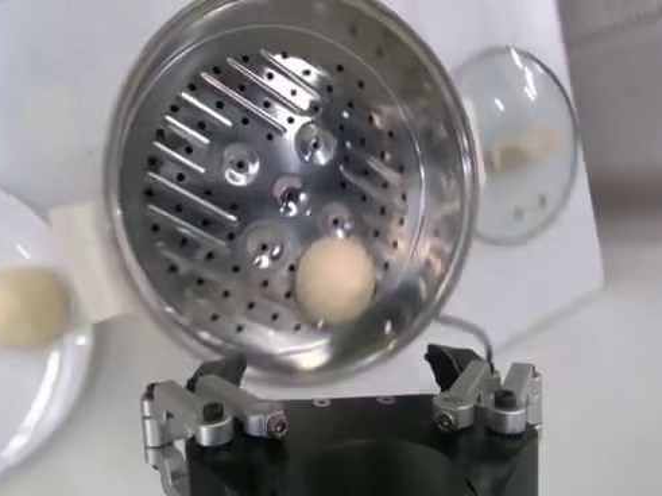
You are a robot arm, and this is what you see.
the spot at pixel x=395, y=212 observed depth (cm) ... 41.5
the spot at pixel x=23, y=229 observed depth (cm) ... 42.6
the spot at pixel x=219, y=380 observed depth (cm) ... 16.9
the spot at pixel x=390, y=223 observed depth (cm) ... 41.4
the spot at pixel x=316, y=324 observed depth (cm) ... 38.7
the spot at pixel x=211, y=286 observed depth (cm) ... 36.3
